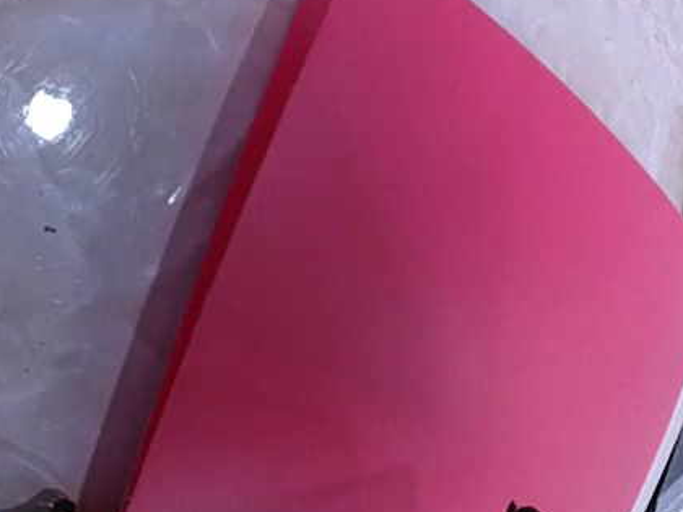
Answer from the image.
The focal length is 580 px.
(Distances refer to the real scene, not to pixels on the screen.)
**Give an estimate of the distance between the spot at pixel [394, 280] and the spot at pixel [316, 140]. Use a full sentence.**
The actual distance between the spot at pixel [394, 280] and the spot at pixel [316, 140] is close to 1.2 in.

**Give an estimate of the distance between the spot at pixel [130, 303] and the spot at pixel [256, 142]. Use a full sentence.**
The actual distance between the spot at pixel [130, 303] and the spot at pixel [256, 142] is close to 1.4 in.

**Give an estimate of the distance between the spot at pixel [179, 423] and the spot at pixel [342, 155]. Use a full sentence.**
The actual distance between the spot at pixel [179, 423] and the spot at pixel [342, 155] is close to 2.1 in.

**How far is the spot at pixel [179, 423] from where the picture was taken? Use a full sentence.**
The z-distance from the camera to the spot at pixel [179, 423] is 3.5 in.

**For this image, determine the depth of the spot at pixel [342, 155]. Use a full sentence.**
The camera sees the spot at pixel [342, 155] at a depth of 3.9 in.

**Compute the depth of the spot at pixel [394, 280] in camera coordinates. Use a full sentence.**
In this image, the depth of the spot at pixel [394, 280] is roughly 4.3 in.

